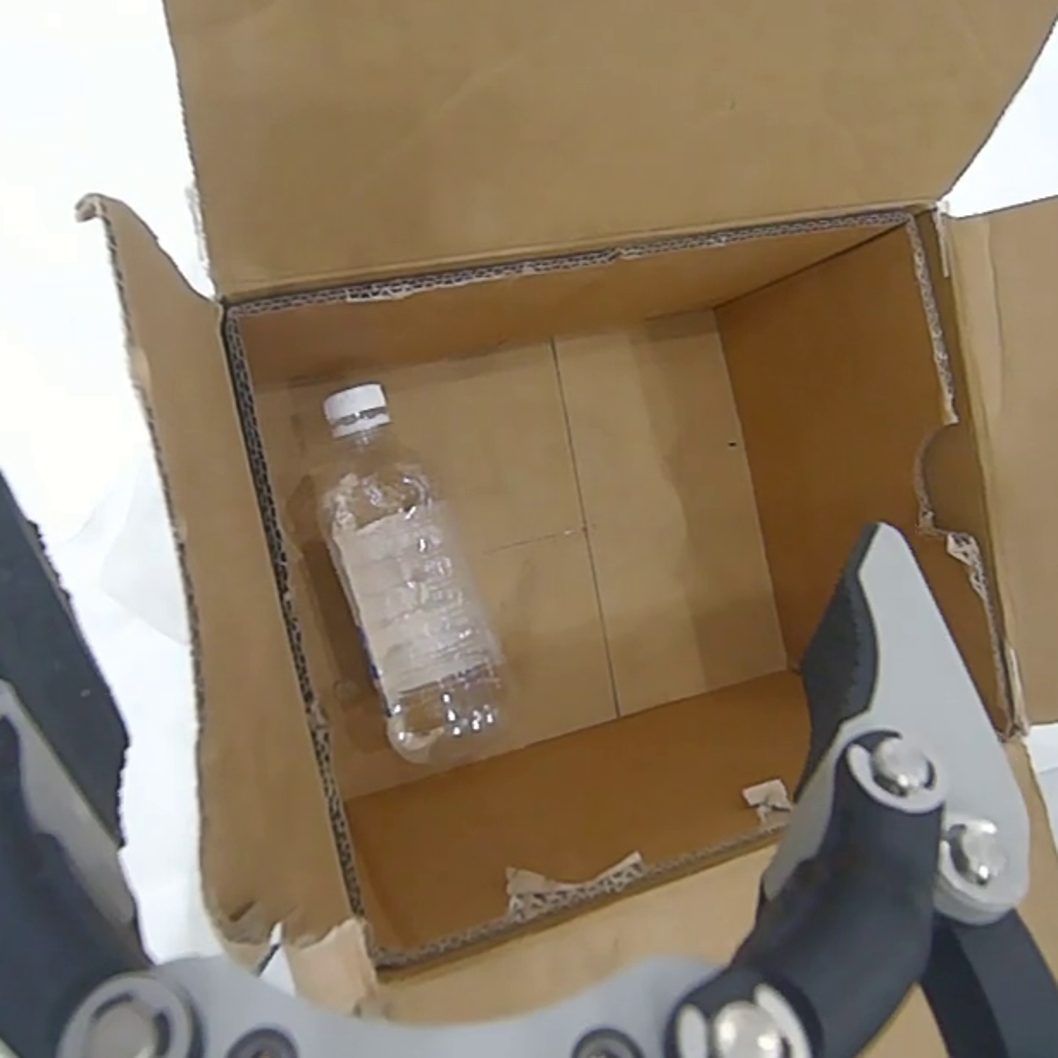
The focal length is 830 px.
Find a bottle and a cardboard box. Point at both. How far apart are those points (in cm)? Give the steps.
Bottle: at (402, 567), depth ≈ 40.0 cm
Cardboard box: at (593, 162), depth ≈ 27.3 cm
Gap in the image plane ≈ 16.2 cm
Depth gap = 40.0 − 27.3 = 12.7 cm
Total distance = √(gap in the image plane² + depth gap²) = √(16.2² + 12.7²) = 20.6 cm
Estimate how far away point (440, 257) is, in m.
0.289
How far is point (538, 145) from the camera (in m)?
0.259
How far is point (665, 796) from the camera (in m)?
0.355
